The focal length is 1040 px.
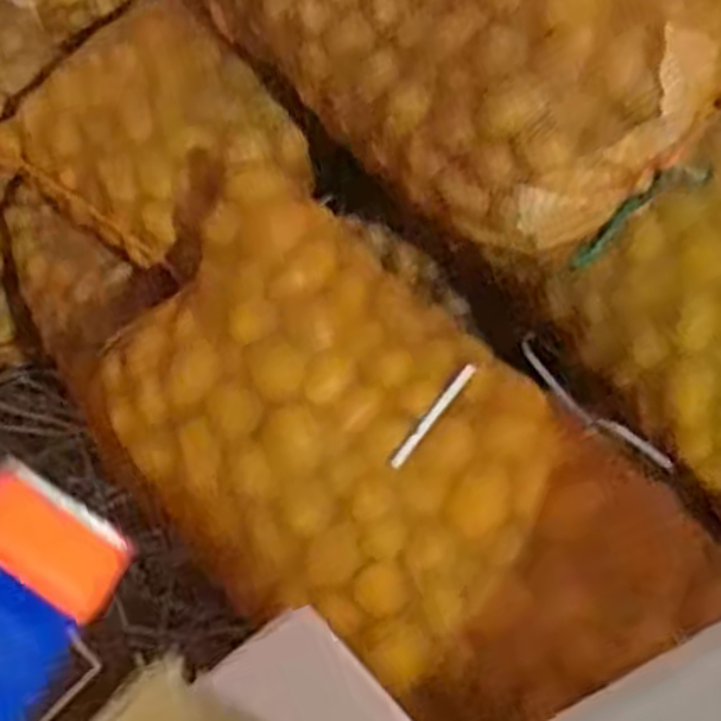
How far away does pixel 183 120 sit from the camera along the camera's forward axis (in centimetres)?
125.7

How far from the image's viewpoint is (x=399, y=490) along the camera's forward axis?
0.957 meters

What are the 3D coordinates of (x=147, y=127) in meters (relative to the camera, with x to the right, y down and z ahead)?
(-0.263, -0.289, 1.263)

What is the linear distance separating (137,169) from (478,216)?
0.449 meters

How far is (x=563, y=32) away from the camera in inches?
36.69

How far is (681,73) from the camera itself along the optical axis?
943 mm

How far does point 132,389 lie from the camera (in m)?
1.130

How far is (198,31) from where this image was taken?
1201 mm

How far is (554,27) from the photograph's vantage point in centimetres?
93.1

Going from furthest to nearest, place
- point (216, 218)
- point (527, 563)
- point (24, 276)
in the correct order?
point (24, 276)
point (216, 218)
point (527, 563)

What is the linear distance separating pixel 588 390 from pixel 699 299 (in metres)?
0.225

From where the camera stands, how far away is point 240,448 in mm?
1027

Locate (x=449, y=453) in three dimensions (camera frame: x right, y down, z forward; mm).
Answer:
(79, 84, 963)

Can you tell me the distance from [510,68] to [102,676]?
0.711 meters

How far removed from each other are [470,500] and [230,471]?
24.0 cm

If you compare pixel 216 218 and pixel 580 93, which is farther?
pixel 216 218

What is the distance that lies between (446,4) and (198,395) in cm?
45.0

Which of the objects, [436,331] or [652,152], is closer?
[652,152]

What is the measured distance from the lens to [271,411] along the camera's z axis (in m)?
1.017

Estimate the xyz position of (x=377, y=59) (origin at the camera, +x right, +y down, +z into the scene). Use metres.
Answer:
(0.015, -0.298, 1.037)

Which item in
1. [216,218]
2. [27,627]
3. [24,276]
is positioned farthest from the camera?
[24,276]

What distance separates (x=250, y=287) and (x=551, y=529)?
1.210 ft
